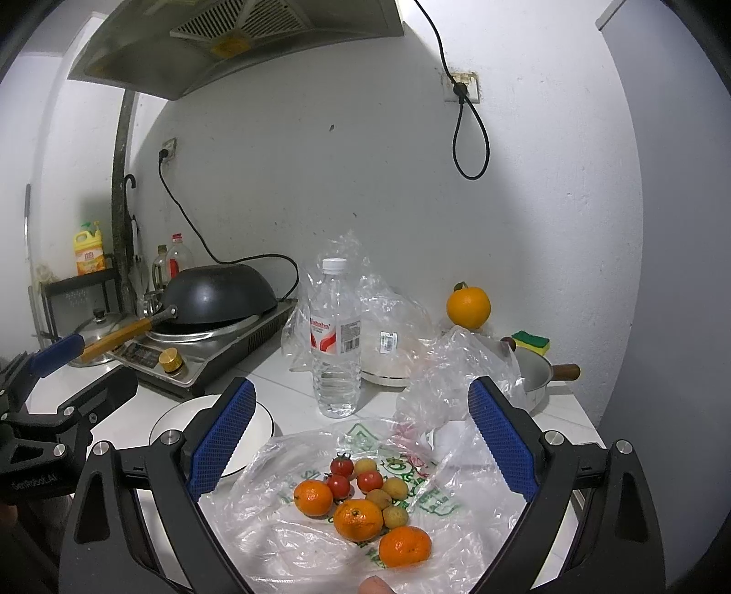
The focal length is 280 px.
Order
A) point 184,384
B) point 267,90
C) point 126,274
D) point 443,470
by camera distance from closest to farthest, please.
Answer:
point 443,470, point 184,384, point 267,90, point 126,274

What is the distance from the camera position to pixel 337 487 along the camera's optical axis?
24.0 centimetres

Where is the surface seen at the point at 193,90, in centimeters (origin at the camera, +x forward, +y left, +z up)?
(68.5, 62.4, 77.4)

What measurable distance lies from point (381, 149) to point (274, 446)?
64.5 centimetres

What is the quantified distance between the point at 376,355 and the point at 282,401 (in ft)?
0.574

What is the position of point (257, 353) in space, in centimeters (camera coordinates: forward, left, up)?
(59.7, 23.5, -12.3)

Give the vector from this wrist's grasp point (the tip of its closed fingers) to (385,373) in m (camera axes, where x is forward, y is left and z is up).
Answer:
(0.313, -0.037, -0.083)

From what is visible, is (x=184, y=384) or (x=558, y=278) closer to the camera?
(x=184, y=384)

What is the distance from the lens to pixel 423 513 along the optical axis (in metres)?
0.219

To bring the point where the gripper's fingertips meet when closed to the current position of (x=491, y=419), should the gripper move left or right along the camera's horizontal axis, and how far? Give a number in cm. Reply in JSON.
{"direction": "right", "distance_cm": 4.9}

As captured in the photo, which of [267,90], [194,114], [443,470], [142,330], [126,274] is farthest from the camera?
[126,274]

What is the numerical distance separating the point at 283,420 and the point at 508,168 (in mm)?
693

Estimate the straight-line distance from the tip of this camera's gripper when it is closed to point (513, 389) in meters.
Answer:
0.204

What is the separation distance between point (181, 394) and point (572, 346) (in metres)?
0.906

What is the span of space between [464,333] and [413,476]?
0.599 ft

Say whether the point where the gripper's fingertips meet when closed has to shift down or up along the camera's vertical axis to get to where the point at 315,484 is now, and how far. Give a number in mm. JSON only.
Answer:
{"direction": "down", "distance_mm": 145}

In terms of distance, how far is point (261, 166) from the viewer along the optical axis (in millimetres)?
702

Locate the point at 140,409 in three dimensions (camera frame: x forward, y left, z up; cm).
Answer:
(34.8, 38.5, -19.1)

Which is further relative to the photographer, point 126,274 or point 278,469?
point 126,274

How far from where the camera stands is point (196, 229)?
2.654 feet

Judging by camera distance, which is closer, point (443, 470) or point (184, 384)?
point (443, 470)

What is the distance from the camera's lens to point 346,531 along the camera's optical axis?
0.184 meters

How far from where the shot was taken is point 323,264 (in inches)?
14.14

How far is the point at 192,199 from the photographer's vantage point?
78.8cm

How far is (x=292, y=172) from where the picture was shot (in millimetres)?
685

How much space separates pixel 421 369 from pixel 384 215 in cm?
43.6

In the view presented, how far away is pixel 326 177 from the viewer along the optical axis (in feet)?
2.183
